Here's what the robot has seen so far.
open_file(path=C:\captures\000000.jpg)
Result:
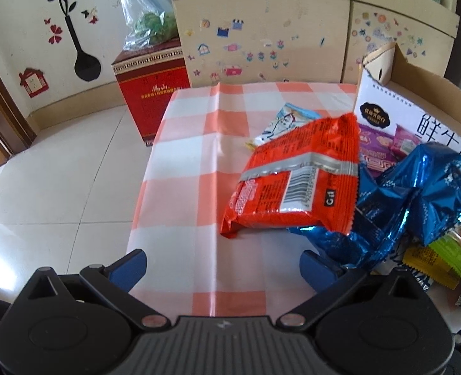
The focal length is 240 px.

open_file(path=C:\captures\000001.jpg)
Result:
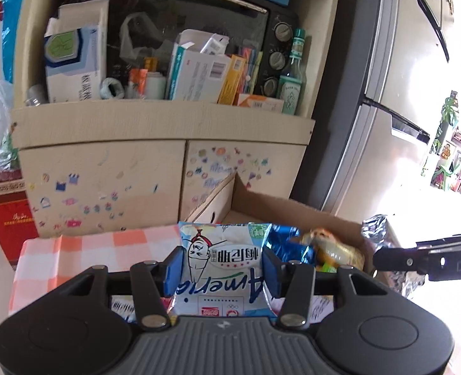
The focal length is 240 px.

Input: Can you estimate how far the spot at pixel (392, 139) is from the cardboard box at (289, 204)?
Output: about 32.2 centimetres
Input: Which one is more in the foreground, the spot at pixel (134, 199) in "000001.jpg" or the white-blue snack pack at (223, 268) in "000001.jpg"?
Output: the white-blue snack pack at (223, 268) in "000001.jpg"
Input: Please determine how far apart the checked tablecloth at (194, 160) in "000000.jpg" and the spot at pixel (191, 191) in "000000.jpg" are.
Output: about 4.0 centimetres
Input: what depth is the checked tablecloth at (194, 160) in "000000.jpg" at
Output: about 24.1 centimetres
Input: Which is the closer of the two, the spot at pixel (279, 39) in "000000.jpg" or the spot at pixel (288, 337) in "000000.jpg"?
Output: the spot at pixel (288, 337) in "000000.jpg"
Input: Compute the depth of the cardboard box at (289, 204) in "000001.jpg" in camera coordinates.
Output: about 41.2 centimetres
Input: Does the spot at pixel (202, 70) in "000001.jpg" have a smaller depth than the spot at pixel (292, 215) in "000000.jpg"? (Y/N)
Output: N
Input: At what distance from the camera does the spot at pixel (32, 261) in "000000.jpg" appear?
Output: about 48.5 centimetres
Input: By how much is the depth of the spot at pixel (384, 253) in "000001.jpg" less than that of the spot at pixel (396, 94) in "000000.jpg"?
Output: 4.9 centimetres
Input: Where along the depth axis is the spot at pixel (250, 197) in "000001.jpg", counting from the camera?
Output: about 43.5 centimetres
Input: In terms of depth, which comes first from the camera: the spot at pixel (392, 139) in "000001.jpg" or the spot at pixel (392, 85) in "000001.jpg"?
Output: the spot at pixel (392, 85) in "000001.jpg"
